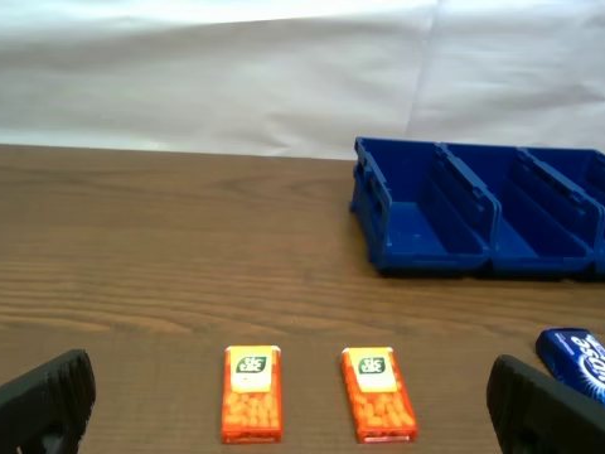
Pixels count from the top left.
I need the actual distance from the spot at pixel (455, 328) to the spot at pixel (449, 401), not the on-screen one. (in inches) 3 in
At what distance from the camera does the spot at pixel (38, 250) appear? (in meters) 0.37 m
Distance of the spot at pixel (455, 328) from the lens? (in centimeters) 34 cm
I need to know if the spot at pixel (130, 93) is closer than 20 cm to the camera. no
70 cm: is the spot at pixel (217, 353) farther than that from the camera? no
